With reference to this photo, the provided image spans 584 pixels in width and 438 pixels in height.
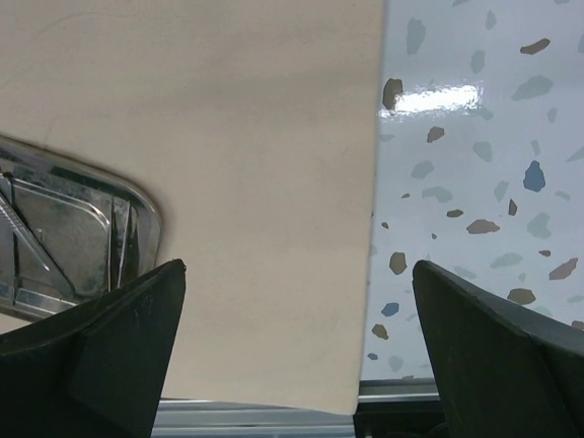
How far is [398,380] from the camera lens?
0.357 metres

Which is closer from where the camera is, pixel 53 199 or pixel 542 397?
pixel 542 397

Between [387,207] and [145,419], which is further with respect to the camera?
[387,207]

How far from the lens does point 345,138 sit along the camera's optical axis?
0.239 meters

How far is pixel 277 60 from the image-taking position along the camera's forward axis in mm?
218

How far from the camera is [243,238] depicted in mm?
283

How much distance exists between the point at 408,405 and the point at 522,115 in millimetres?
276

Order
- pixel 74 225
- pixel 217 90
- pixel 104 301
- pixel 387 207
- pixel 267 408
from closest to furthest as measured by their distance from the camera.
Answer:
pixel 104 301 → pixel 217 90 → pixel 387 207 → pixel 74 225 → pixel 267 408

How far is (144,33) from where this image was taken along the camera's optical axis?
0.216m

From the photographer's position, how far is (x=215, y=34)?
0.214 m

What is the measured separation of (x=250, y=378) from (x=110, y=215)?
193mm

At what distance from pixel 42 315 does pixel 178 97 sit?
234mm

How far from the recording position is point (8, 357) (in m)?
0.062

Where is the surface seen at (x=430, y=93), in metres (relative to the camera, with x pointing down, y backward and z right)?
(-0.071, -0.223, 0.078)

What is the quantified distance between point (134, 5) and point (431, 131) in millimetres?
177

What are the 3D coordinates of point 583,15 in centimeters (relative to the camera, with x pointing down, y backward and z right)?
(-10.2, -19.5, 14.7)

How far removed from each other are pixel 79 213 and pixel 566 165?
321 mm

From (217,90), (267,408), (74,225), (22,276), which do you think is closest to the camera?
(217,90)

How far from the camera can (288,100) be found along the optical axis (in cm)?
22.9

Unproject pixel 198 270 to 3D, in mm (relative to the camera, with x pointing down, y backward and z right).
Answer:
(38, -301, -70)

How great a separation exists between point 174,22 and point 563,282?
0.308 meters

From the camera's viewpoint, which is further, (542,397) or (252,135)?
(252,135)

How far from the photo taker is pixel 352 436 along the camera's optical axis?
0.389 m
